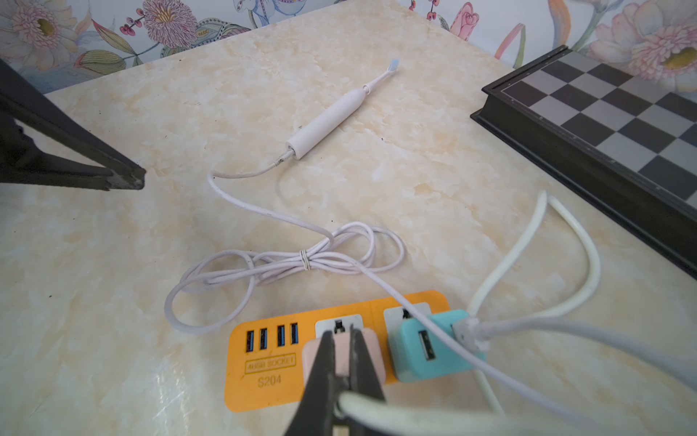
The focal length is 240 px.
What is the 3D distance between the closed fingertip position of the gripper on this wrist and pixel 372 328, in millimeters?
65

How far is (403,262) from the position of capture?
223 millimetres

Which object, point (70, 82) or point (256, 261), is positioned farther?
point (70, 82)

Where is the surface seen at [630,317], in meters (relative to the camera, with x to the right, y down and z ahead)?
(0.226, 0.079, 0.190)

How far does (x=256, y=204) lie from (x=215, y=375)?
14.7 centimetres

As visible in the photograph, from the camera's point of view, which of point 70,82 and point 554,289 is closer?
point 554,289

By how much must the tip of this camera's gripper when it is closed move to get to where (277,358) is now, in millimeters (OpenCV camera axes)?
(-41, 39, 62)

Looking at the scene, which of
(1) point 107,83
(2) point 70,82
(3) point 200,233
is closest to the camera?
(3) point 200,233

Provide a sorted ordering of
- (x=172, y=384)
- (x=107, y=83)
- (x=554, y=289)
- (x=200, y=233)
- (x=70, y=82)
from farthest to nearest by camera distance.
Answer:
(x=70, y=82)
(x=107, y=83)
(x=200, y=233)
(x=554, y=289)
(x=172, y=384)

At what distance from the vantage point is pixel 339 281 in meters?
0.216

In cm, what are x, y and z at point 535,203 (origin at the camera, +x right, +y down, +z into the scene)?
(19.9, -0.6, 24.8)

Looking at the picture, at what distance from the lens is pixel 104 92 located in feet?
1.322

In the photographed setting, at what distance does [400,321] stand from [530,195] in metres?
0.203

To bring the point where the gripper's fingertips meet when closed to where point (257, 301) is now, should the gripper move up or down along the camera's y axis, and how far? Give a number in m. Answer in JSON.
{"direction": "down", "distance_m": 0.024}

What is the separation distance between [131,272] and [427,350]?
267 mm

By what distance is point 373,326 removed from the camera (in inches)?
6.10

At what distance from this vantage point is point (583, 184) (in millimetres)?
245

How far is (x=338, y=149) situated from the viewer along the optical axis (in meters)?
0.303

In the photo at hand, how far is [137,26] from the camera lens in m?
0.450

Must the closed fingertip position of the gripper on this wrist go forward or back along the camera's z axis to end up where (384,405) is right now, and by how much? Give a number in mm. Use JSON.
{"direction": "back", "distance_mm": 33}

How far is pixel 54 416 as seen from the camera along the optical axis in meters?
0.178

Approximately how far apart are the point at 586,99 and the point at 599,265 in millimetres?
179

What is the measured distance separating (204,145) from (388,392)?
328mm

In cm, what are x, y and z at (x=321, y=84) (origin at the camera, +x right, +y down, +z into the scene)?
(-2.9, -18.1, 37.9)

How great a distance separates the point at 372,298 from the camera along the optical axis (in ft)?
0.682

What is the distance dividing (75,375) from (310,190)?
238mm

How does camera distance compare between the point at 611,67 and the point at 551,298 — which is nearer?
the point at 551,298
